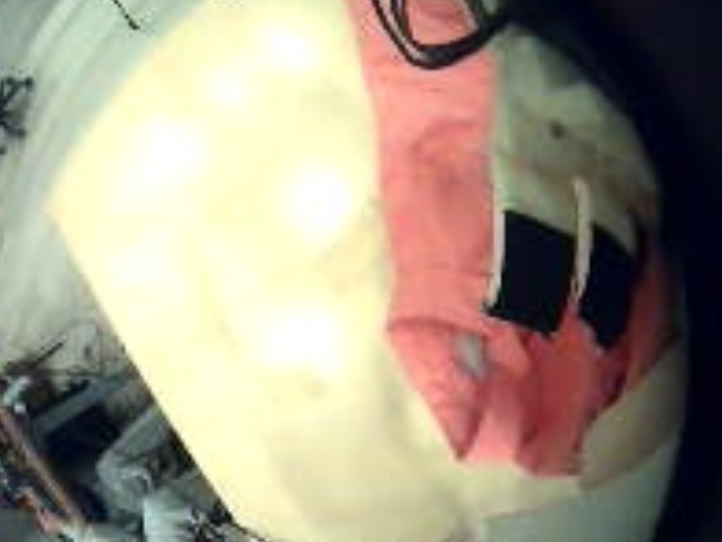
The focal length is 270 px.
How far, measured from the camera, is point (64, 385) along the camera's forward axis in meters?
1.09

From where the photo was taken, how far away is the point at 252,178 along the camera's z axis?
0.26m

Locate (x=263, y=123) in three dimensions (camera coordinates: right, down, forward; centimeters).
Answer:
(-7.5, -14.4, 25.3)

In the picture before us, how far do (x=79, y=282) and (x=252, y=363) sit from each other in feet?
5.34

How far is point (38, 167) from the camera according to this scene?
3.105 ft

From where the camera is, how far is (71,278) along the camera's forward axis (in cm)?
102.8

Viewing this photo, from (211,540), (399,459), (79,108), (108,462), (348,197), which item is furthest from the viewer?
(79,108)

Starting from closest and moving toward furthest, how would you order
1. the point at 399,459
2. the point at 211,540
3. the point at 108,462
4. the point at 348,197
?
the point at 348,197, the point at 399,459, the point at 108,462, the point at 211,540

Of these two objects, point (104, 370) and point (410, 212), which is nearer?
point (410, 212)

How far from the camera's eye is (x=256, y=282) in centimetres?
26.8

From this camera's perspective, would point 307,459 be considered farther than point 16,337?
No

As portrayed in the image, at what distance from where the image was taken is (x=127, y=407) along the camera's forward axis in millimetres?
1083

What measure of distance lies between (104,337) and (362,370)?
1629 millimetres

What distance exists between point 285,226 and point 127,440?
1.06 metres

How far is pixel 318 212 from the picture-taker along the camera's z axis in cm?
26.2

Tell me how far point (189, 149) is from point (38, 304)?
2212mm

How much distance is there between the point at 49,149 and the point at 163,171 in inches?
70.84

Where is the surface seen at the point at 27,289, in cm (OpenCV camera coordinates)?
(-236.8, -6.7, 103.3)

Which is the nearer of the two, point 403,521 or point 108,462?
point 403,521

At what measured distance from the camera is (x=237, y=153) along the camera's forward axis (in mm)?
255

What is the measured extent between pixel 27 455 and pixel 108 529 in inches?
15.35

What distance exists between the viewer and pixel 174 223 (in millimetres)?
261

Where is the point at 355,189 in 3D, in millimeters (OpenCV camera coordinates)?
(-1, -70, 260)
